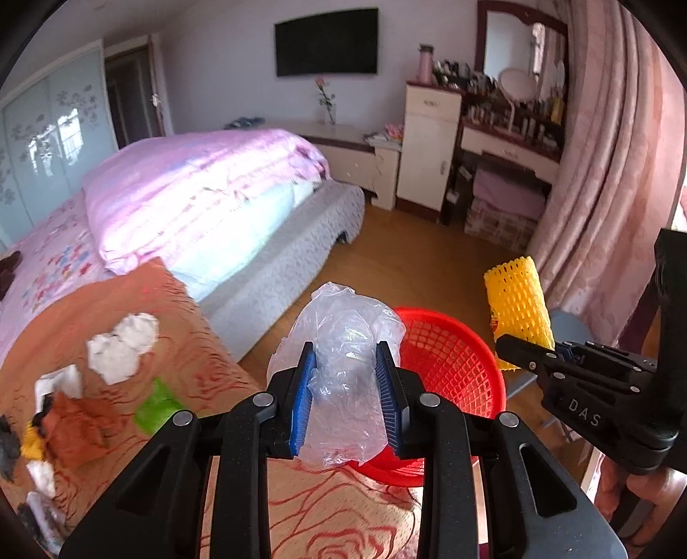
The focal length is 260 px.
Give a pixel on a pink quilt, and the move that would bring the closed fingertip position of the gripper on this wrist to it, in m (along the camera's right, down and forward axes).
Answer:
(193, 189), offset (-0.414, -0.300, 0.479)

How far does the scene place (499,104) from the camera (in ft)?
3.320

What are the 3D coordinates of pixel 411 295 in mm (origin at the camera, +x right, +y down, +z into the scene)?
(281, 38, 1071)

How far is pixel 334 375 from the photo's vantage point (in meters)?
0.117

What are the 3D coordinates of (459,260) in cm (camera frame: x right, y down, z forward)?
(57.7, -12.9, 123.0)

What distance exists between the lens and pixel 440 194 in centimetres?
133.5

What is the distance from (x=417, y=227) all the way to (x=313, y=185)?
665 millimetres

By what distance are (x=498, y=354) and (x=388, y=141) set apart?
142.3 centimetres

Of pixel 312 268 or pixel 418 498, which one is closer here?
pixel 418 498

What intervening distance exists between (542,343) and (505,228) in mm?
1401

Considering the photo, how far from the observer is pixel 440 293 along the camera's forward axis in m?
1.077

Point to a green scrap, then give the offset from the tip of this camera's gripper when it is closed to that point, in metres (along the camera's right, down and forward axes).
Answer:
(156, 406), offset (-0.146, 0.059, 0.022)

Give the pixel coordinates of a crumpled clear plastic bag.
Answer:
(343,344)

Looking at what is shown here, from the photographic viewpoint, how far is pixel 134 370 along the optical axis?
0.605ft

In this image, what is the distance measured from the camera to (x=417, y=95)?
3.330ft

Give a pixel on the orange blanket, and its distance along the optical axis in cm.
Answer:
(180,310), 26.0 cm

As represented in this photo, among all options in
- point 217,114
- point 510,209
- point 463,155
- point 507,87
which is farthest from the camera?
point 217,114

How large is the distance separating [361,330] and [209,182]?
718 mm

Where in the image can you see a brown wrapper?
[77, 426]

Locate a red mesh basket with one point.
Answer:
[451,366]

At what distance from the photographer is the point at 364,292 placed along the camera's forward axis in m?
1.082

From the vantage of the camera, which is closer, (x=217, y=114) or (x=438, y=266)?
(x=438, y=266)

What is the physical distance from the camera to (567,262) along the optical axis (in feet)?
1.849
